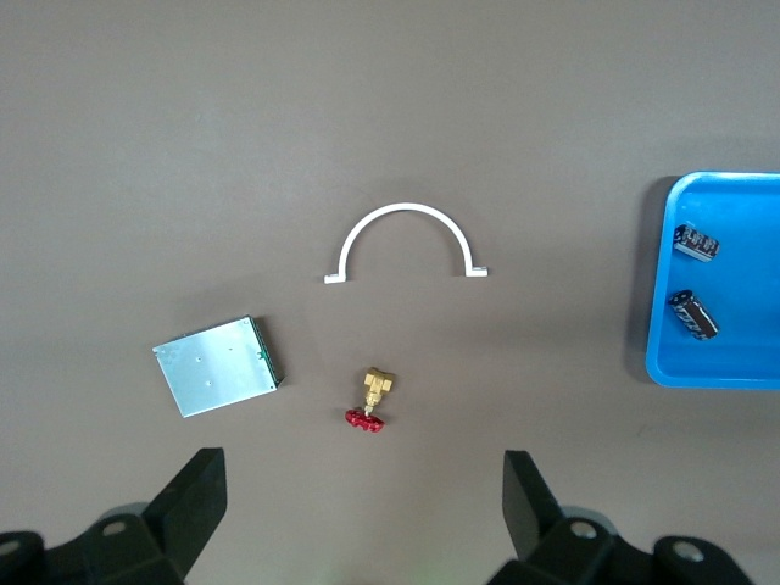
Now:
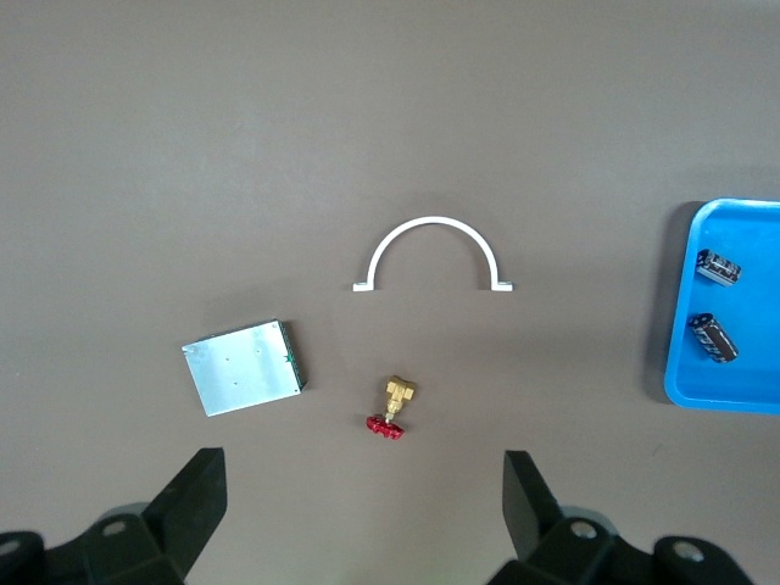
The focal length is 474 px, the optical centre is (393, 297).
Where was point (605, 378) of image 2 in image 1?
[586, 360]
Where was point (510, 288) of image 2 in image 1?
[485, 273]
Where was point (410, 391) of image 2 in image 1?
[388, 383]
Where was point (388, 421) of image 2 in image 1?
[367, 413]
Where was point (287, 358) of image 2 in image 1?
[260, 355]
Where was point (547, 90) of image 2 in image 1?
[515, 67]
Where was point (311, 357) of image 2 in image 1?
[286, 353]
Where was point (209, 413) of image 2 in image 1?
[184, 414]
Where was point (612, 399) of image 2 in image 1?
[594, 381]
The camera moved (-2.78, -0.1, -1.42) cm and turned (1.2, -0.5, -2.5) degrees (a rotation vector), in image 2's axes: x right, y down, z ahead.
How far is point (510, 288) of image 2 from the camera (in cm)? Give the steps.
Match in image 1: (485, 273)
Lens distortion: small
With the camera's turn undone = (485, 273) rotated by (-1.2, 0.5, 2.5) degrees = (490, 287)
Disparity in x = 490 - 510 = -20 px
Pixels from centre = 490 - 393 = 97 px
Depth = (focal length * move right - pixels from centre * move ahead) / disparity = (474 * (-2.78) - 97 * (-1.42)) / (-20) = (-1317.72 - (-137.74)) / (-20) = -1179.98 / (-20) = 59.0 cm
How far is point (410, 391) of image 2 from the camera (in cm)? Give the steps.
Match in image 1: (388, 383)
Lens distortion: small
With the camera's turn undone = (388, 383) rotated by (-1.2, 0.5, 2.5) degrees = (388, 393)
Disparity in x = 388 - 410 = -22 px
Pixels from centre = 388 - 393 = -5 px
Depth = (focal length * move right - pixels from centre * move ahead) / disparity = (474 * (-2.78) - (-5) * (-1.42)) / (-22) = (-1317.72 - 7.1) / (-22) = -1324.82 / (-22) = 60.2 cm
